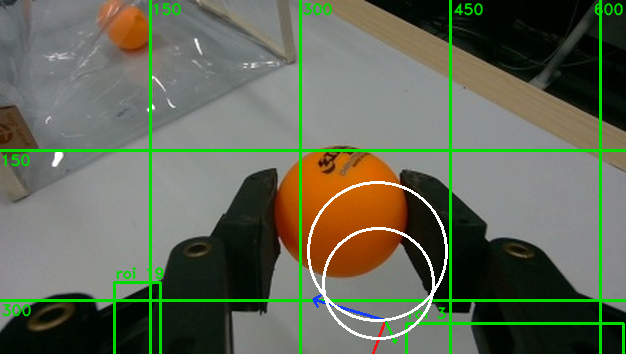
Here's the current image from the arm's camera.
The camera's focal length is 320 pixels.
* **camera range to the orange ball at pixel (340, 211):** 78 mm
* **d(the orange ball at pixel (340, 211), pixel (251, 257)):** 23 mm
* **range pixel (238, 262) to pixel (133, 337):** 24 mm
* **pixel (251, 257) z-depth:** 71 mm
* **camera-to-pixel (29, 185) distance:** 216 mm
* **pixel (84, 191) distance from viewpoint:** 215 mm
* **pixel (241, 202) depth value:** 80 mm
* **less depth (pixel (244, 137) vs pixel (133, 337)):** pixel (133, 337)
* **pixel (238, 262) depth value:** 72 mm
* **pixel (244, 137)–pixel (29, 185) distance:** 148 mm
